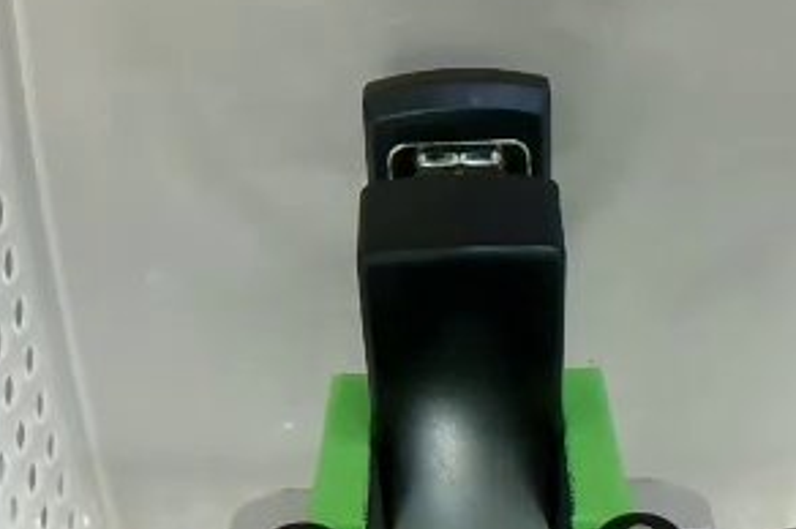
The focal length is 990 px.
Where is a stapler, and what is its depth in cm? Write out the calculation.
Position in the image: (462, 385)
Edge pixels: (370, 385), (564, 378)
Span in the image = sqrt((564 - 370)**2 + (385 - 378)**2) = 194 px
Actual span ~ 2.5 cm
Depth = focal length * actual span / span in the image = 990 * 2.5 / 194 = 12.8 cm
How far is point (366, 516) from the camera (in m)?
0.114
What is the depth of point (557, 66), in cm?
19.3
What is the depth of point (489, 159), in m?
0.150
